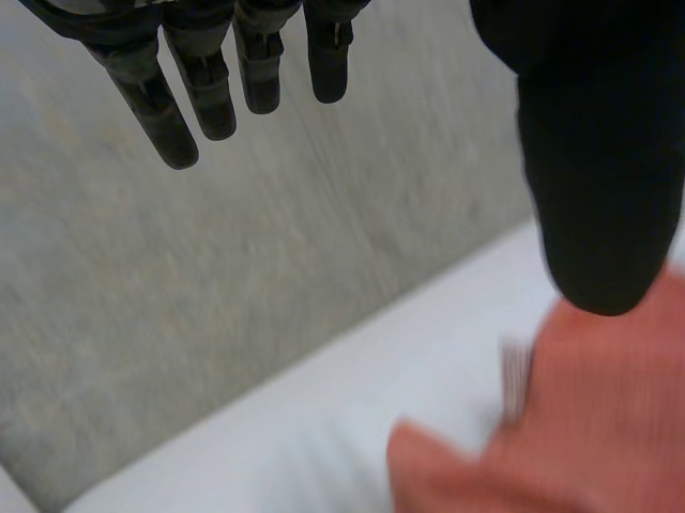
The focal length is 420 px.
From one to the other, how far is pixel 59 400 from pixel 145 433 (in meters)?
0.118

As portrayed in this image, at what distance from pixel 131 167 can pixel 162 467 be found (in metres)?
0.391

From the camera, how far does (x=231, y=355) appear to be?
618mm

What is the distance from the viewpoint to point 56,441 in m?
0.552

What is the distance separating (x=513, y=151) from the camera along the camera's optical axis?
75.2 centimetres

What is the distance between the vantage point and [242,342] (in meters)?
0.621

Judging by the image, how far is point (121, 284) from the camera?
55.9 cm

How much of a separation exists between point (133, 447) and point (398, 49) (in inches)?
27.90

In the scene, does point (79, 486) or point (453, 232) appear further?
point (453, 232)

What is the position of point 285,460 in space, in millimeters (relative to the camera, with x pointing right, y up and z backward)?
(-61, -208, -434)

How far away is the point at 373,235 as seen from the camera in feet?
2.216

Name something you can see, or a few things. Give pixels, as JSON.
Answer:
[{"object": "towel", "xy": [578, 429]}]

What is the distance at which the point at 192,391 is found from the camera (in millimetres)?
604

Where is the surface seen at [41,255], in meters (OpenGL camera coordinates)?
(-0.381, 0.005, -0.524)

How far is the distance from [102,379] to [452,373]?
45.9cm

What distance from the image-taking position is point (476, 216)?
2.424 feet

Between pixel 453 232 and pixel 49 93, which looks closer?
pixel 49 93
